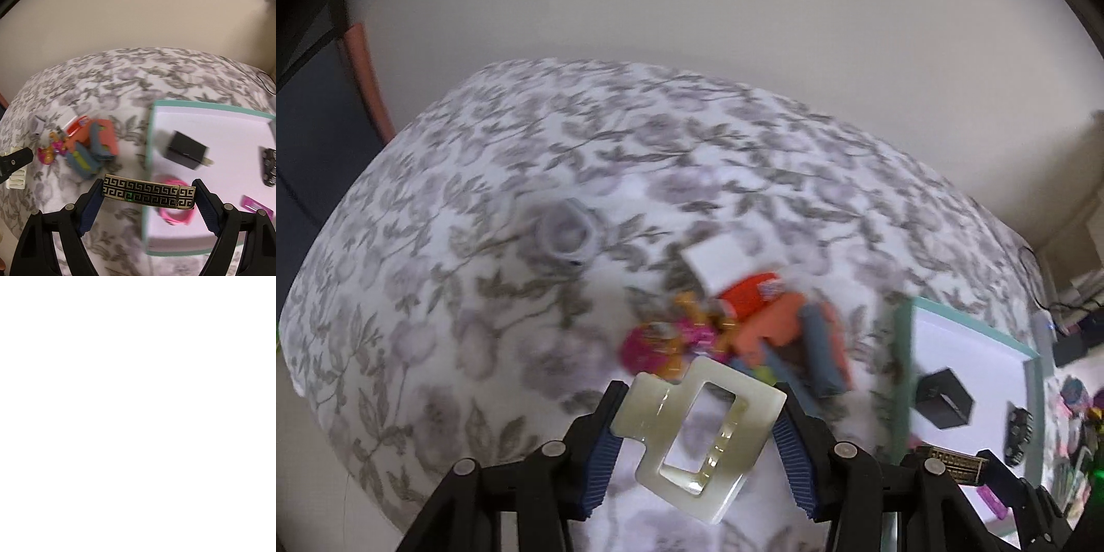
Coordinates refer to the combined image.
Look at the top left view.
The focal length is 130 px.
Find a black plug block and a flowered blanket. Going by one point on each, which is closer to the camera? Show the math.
Black plug block: pixel (185, 149), depth ≈ 15.5 cm
Flowered blanket: pixel (109, 72), depth ≈ 30.9 cm
Depths: 15.5 < 30.9
Answer: black plug block
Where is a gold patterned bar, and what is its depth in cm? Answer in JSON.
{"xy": [148, 191], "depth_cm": 10.0}
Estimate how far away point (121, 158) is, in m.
0.200
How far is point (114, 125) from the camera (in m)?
0.229
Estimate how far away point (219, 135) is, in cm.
20.1
